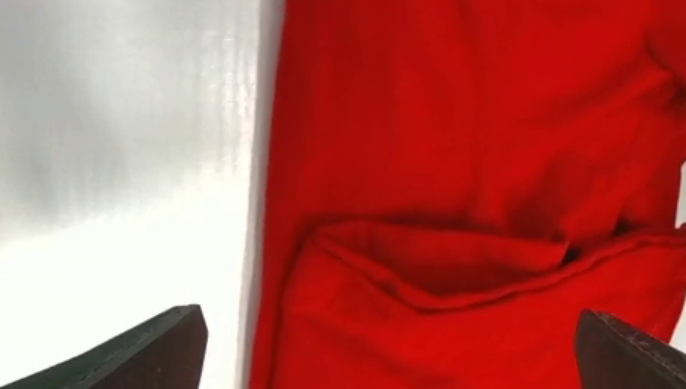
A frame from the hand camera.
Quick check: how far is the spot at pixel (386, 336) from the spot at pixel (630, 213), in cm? 14 cm
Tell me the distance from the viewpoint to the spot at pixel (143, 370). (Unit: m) 0.11 m
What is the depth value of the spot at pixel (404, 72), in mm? 206 mm
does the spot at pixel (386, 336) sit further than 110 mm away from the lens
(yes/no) yes
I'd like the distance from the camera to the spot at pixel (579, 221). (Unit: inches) 10 in
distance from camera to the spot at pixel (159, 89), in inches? 7 in
